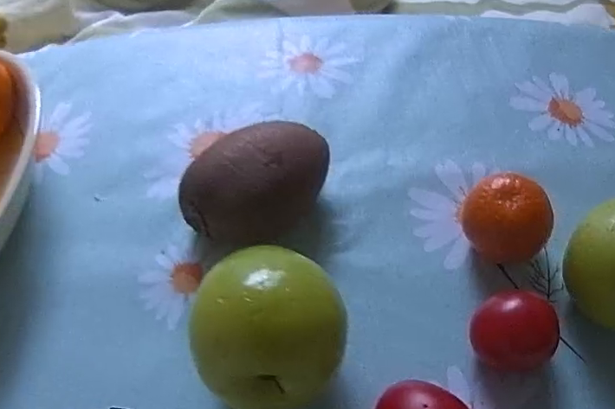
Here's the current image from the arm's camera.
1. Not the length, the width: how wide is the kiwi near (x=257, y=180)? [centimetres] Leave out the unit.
6.2
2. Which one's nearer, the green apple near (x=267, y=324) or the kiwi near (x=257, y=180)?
green apple
